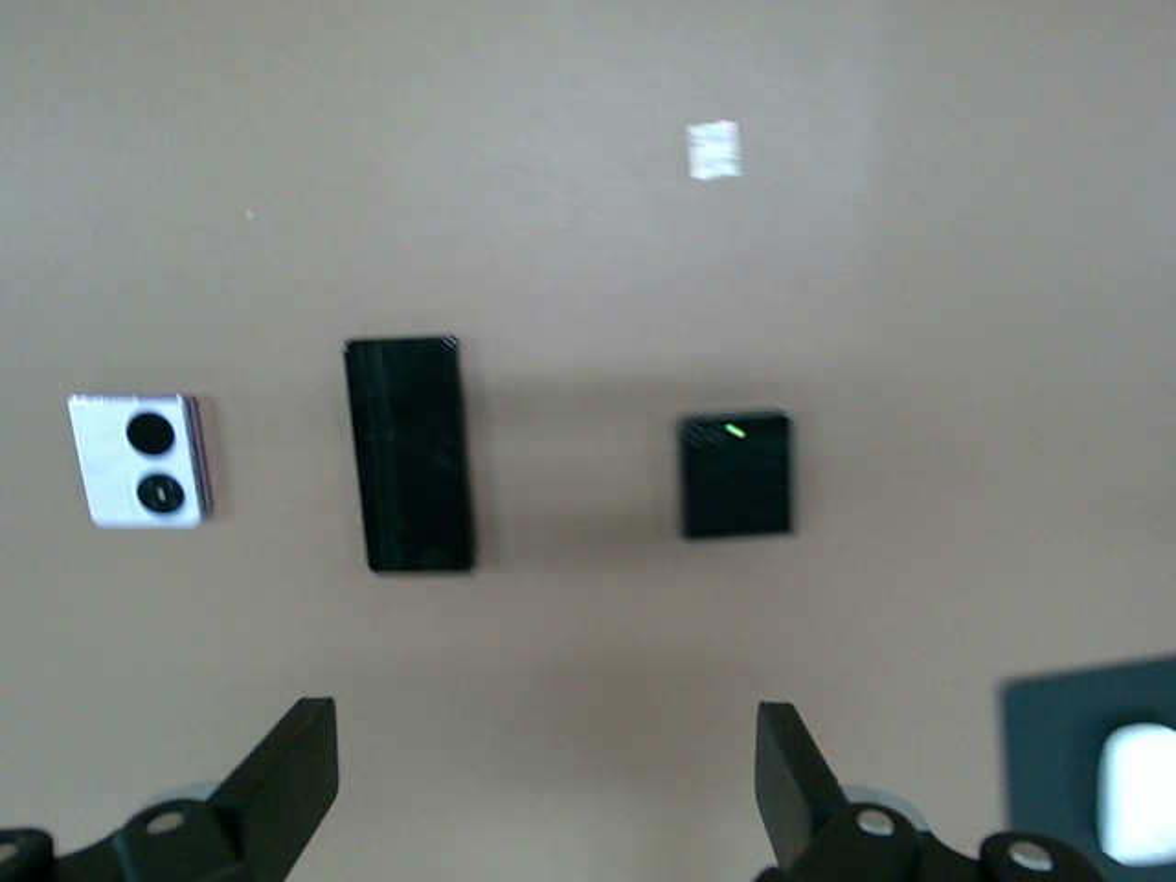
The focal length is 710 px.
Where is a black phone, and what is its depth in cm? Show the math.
Location: (401, 381)
Edges: (400, 338), (420, 571)
Span in pixels = sqrt((420 - 400)**2 + (571 - 338)**2) = 234 px
Physical span ~ 15.5 cm
Distance = focal length * physical span / span in pixels = 710 * 15.5 / 234 = 47.0 cm
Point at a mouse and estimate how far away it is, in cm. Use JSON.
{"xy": [1136, 763], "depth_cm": 49.8}
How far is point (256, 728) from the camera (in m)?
0.52
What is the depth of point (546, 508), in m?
0.47
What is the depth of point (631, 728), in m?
0.51
